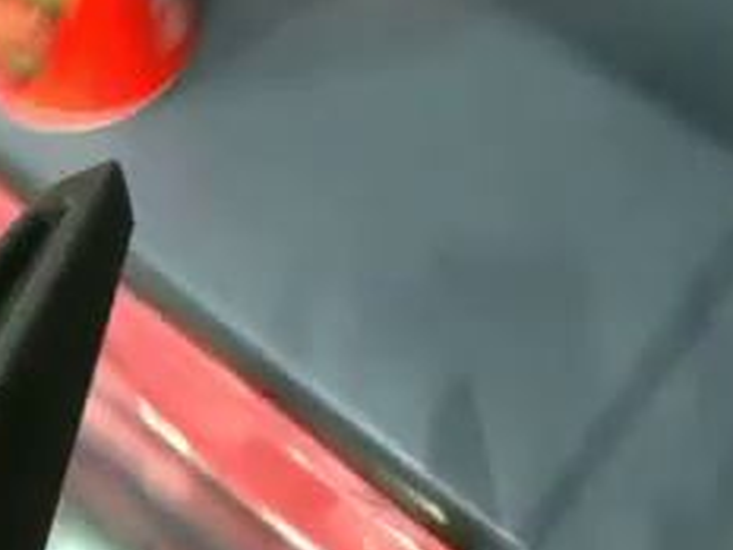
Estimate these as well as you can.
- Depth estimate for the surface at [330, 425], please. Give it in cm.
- 27 centimeters
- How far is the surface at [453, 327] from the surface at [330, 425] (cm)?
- 4 centimeters
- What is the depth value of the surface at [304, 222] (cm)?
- 30 centimeters
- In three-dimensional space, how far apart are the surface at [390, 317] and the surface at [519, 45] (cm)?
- 10 centimeters
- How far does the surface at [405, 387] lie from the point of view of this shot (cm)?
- 28 centimeters
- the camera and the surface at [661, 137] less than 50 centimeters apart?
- yes
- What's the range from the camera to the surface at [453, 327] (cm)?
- 28 centimeters
